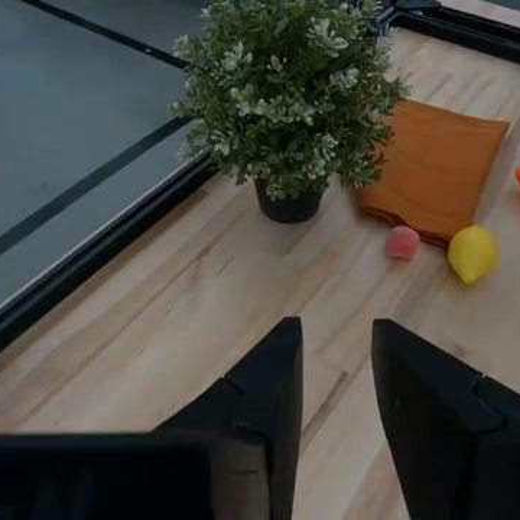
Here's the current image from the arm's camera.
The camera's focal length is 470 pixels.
- Someone directly behind the camera, looking where it looks, wants to face the lemon. Should they turn right or left?
Options: left | right
- right
- After mirroring the image horizontally, which of the two has the smaller x coordinate, the potted plant or the lemon?
Options: the lemon | the potted plant
- the lemon
